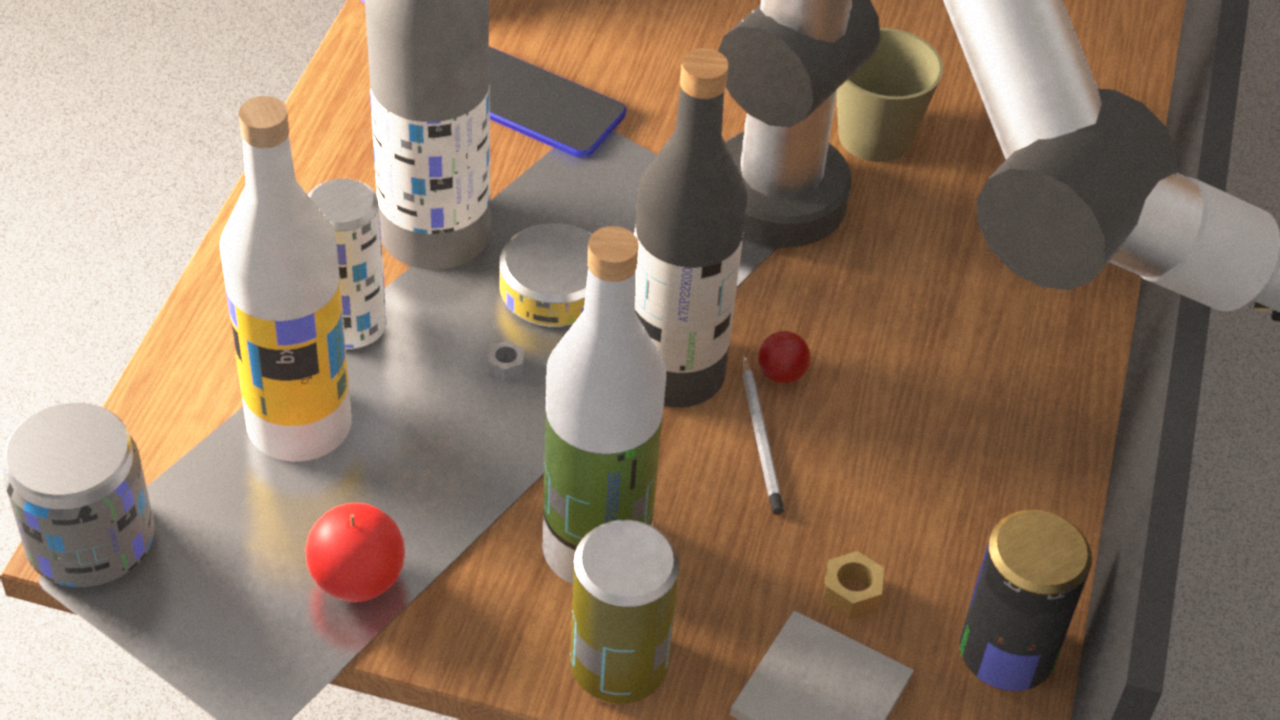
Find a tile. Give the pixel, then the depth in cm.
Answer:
(821, 678), 136.1 cm

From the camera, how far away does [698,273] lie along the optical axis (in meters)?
1.413

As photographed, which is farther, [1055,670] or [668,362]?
[668,362]

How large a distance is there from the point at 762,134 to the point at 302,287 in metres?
0.420

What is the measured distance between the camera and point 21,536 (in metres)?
1.368

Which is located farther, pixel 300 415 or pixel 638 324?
pixel 300 415

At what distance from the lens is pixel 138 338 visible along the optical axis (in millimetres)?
2374

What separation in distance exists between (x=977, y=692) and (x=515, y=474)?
1.183ft

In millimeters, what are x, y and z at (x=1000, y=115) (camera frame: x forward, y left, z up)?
(1241, -219, 149)

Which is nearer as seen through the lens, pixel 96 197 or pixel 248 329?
pixel 248 329

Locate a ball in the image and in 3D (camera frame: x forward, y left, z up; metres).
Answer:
[784, 357], at (1.516, -0.107, 0.002)

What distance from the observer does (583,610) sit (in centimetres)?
128.8

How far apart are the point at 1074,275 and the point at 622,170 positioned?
54.8 cm

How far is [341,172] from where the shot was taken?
1.672 m

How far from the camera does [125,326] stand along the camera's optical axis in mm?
2385

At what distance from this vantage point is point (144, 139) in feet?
8.516

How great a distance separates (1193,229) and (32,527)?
2.512 feet

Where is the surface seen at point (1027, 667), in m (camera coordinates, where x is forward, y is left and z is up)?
(1.347, -0.256, -0.203)

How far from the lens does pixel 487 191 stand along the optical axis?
158.3cm
